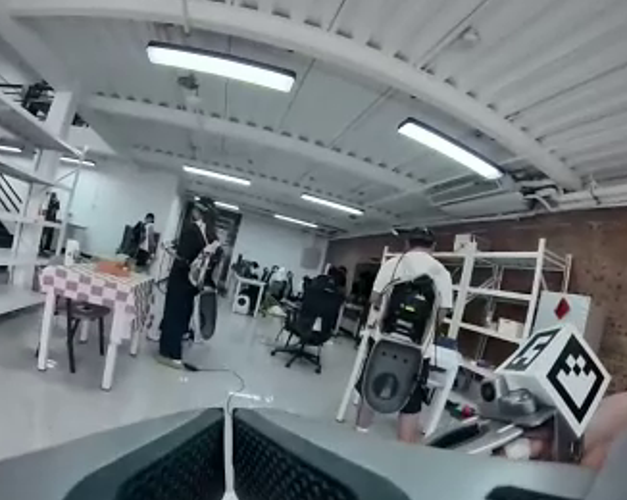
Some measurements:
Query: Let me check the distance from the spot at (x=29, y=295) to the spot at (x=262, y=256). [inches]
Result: ~136.3 inches
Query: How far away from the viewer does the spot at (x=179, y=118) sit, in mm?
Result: ~3307 millimetres
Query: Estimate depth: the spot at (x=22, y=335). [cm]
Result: ~158.2 centimetres
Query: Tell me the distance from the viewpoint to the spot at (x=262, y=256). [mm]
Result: ~4830 millimetres
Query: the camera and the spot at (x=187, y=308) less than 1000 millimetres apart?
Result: nope
